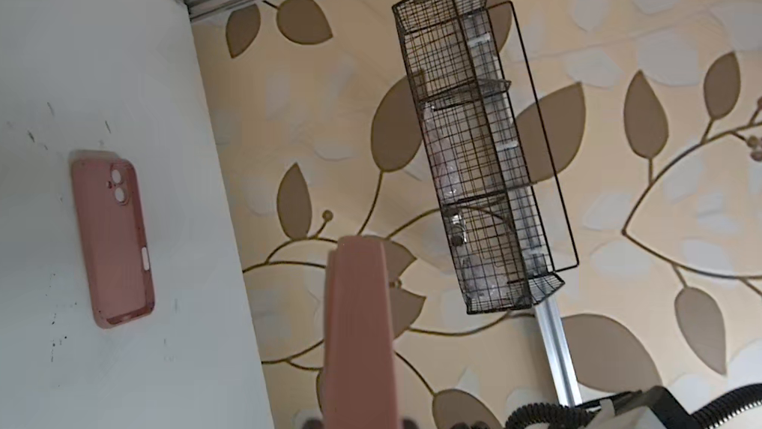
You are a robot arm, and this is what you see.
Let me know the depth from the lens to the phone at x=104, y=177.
The camera is 19.3 in from the phone at x=104, y=177.
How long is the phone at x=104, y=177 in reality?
Looks like 5.9 in.
